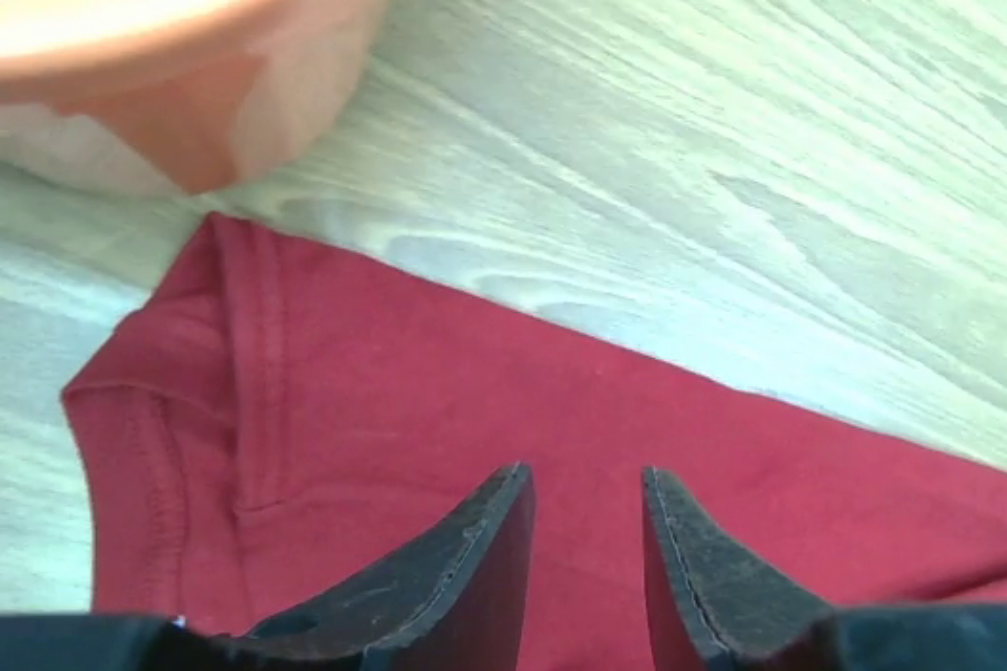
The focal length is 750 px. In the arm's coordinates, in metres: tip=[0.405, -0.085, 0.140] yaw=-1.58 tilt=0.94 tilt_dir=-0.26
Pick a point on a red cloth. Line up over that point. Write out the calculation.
Red cloth: at (476, 410)
Going straight down, the gripper lands at: (487, 451)
Error right in the image ≈ -0.003 m
Error up in the image ≈ 0.015 m
Image right, in the arm's axes = (cos(yaw), sin(yaw)) = (cos(-1.58), sin(-1.58)) = (-0.009, -1.000)
Image up, in the arm's axes = (-sin(yaw), cos(yaw)) = (1.000, -0.009)
Move = error right × image right + error up × image up = -0.003 × (-0.009, -1.000) + 0.015 × (1.000, -0.009) = (0.015, 0.003) m
New position = tip + move = (0.405, -0.085) + (0.015, 0.003) = (0.420, -0.082) m
Length of the move = √(0.015² + 0.003²) = 0.015 m
Lined up before the move (within 0.02 m)? 0.015 < 0.02, so yes
